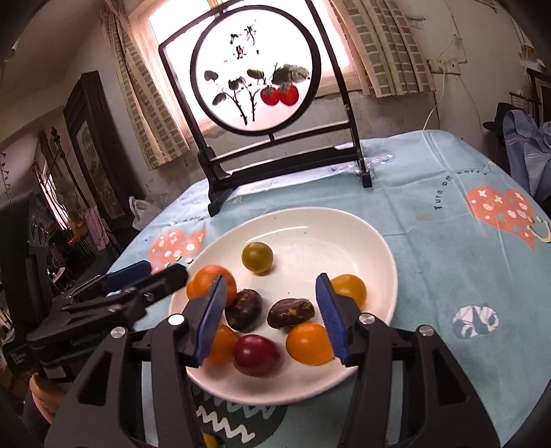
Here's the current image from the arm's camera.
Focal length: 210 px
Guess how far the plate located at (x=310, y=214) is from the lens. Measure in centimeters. Roughly 29.3 cm
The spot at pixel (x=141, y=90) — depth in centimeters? Roughly 86.1 cm
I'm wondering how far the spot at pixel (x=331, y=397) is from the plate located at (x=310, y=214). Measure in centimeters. Roughly 22.9 cm
